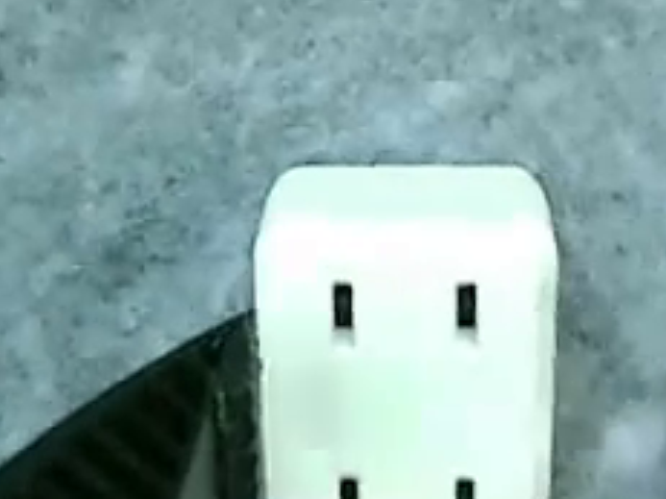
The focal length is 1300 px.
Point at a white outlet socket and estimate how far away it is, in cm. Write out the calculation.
Location: (402, 405)
Edge pixels: (260, 412), (552, 412)
Size in the image = 552 - 260 = 292 px
True size: about 2.9 cm
Distance = focal length * true size / size in the image = 1300 * 2.9 / 292 = 12.9 cm
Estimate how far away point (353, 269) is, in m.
0.126
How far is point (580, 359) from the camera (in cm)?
15.0
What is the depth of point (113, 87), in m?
0.140
